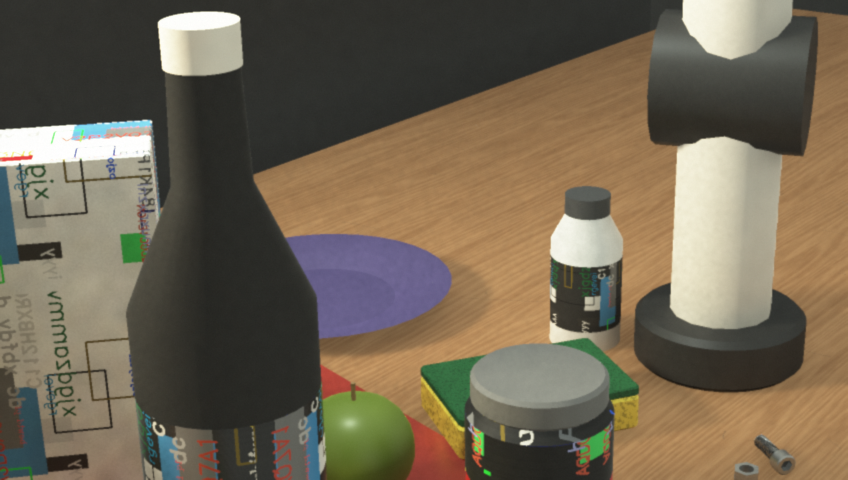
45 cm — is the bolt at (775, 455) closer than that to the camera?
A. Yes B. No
B
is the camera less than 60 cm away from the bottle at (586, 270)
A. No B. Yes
A
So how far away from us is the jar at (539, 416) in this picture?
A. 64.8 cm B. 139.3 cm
A
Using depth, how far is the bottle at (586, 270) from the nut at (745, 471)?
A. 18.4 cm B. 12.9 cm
A
